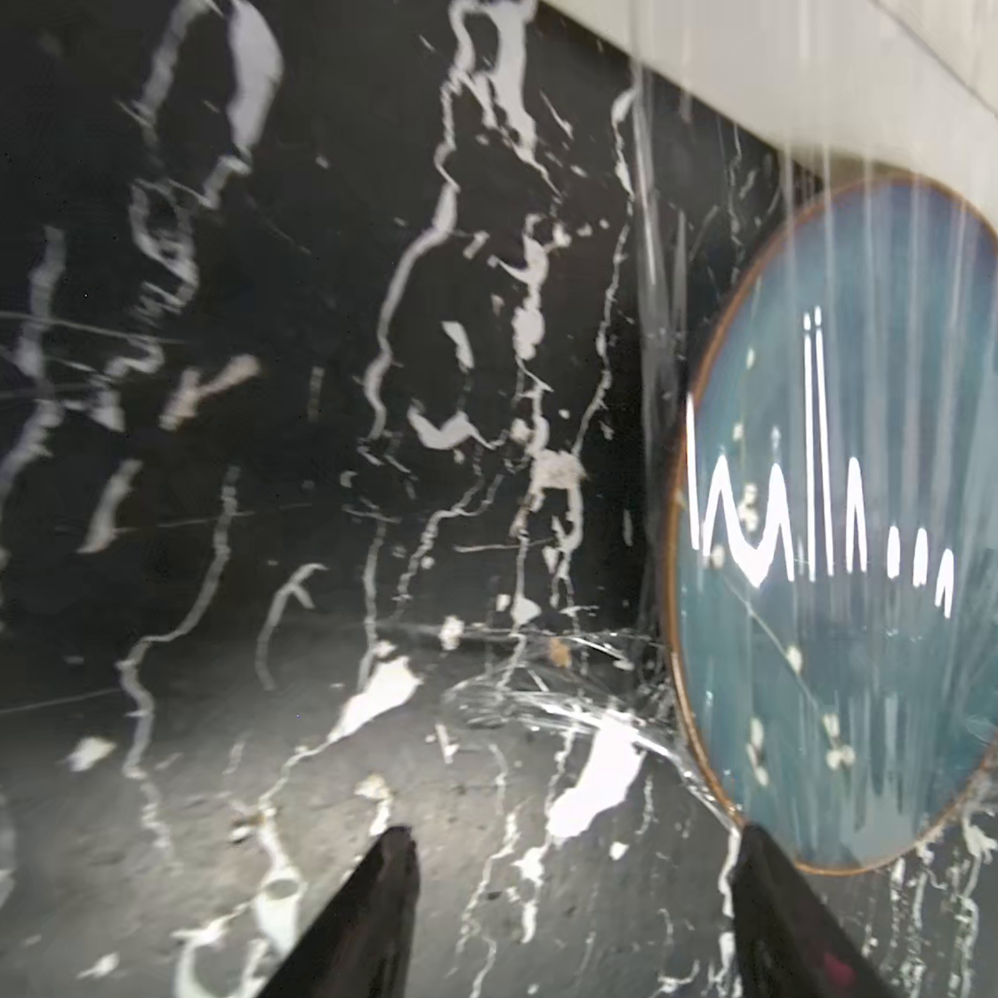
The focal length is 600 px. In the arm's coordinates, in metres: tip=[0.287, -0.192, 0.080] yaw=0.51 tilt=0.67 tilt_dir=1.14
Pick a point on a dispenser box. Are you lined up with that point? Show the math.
Dispenser box: at (990, 139)
Spot straight below the gripper: (434, 710)
Offset right in the image ≈ 0.149 m
Offset up in the image ≈ 0.145 m
Image right, in the arm's axes = (cos(yaw), sin(yaw)) = (cos(0.51), sin(0.51)) = (0.873, 0.488)
Image up, in the arm's axes = (-sin(yaw), cos(yaw)) = (-0.488, 0.873)
Move = offset right * image right + offset up * image up = 0.149 * (0.873, 0.488) + 0.145 * (-0.488, 0.873) = (0.059, 0.199) m
Goal = tip + move = (0.287, -0.192) + (0.059, 0.199) = (0.346, 0.007) m
Distance to move = sqrt(0.059^2 + 0.199^2) = 0.208 m
Lined up (within 0.02 m)? 0.208 >= 0.02, so no
